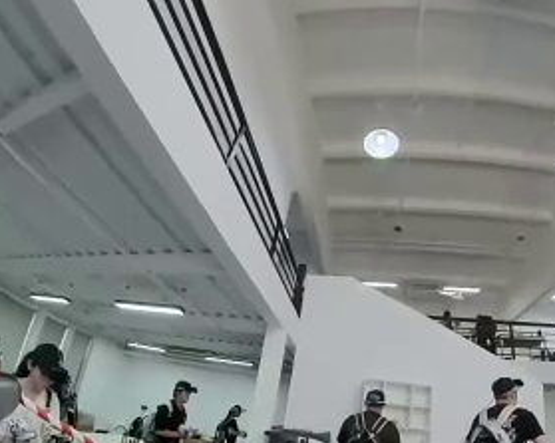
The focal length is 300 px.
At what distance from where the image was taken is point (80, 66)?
1341 mm

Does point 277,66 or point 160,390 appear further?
point 160,390

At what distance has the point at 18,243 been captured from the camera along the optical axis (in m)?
3.846

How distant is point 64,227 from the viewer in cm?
326.1

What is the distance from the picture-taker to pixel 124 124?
161.8cm

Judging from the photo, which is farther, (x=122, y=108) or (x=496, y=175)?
(x=496, y=175)

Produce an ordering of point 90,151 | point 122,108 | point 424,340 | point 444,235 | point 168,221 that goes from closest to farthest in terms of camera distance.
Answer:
point 122,108
point 90,151
point 168,221
point 424,340
point 444,235

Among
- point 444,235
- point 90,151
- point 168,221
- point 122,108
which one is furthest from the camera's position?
point 444,235

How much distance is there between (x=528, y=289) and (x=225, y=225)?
10125 mm

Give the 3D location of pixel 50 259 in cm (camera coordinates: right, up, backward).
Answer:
(-338.5, -39.6, -391.0)

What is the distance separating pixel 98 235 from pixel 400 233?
7.536m

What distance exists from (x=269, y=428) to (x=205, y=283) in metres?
2.145

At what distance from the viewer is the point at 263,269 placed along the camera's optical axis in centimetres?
329.9

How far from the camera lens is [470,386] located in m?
3.743

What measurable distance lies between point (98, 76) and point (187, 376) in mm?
7100

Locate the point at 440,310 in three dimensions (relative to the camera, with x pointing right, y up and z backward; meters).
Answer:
(5.973, -3.027, -9.730)

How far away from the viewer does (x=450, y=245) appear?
26.426 feet

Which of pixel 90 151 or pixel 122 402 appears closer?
pixel 90 151

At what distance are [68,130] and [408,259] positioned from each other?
926.3cm

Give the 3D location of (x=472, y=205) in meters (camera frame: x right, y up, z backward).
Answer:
(4.911, 0.607, -6.978)

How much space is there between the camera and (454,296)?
368.66 inches

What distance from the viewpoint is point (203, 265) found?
3151 mm

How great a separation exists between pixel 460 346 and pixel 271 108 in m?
4.870
